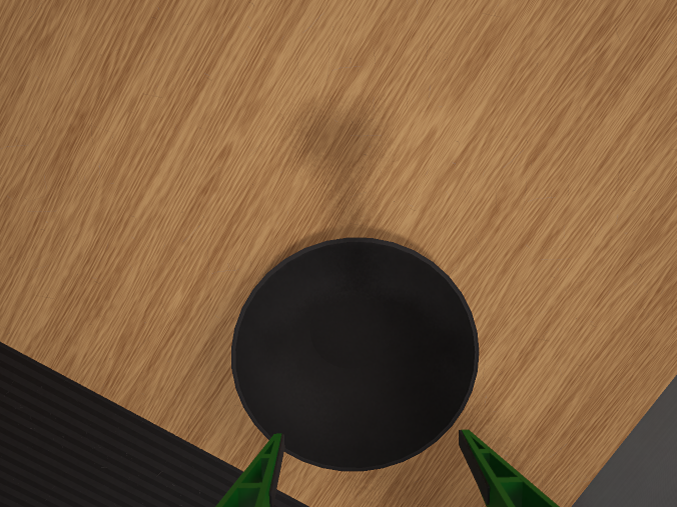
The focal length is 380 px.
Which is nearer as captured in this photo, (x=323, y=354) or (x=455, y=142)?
(x=455, y=142)

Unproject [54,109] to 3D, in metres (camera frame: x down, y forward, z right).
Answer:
(-0.110, 0.292, -0.217)

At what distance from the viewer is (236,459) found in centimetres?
34.5

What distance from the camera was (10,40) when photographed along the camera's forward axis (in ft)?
0.930

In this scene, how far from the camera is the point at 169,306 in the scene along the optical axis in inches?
12.60

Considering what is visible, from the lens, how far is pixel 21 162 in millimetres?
298

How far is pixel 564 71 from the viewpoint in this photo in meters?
0.297

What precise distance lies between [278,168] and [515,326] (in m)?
0.239

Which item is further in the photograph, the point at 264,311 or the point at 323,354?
the point at 323,354

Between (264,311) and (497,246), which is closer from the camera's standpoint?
(264,311)

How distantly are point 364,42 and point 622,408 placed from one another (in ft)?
1.257

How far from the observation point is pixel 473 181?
309 mm

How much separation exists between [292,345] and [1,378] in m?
1.069

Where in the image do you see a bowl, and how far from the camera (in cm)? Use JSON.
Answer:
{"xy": [355, 354], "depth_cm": 32.7}

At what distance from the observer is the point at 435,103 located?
299 millimetres

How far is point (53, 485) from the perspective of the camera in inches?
40.34

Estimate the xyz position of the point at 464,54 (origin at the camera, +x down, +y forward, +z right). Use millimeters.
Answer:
(-153, 293, 96)

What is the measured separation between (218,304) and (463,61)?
0.274 m
